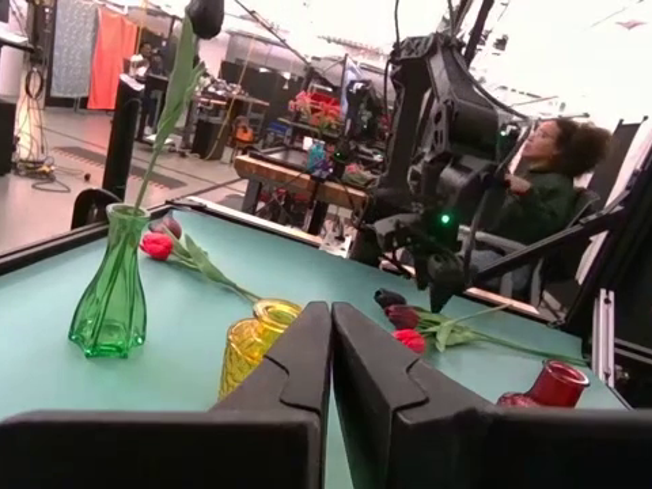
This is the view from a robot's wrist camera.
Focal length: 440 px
The depth at the person at (556, 151) is 209.2cm.
In the comparison between point (207, 356) and point (332, 451), the closer to the camera is point (332, 451).
In the real scene, the person at (556, 151) and point (332, 451) are separated by 211.9cm, point to point.
The camera is separated from point (500, 364) by 57.9cm.
The segment joining point (500, 364) and point (207, 356) has a length of 37.8cm.
Looking through the camera, point (22, 22) is about 379.8cm away.
Depth comparison of point (644, 165) and point (49, 427): the farther is point (644, 165).
The camera sees point (424, 113) at a depth of 71.0cm.
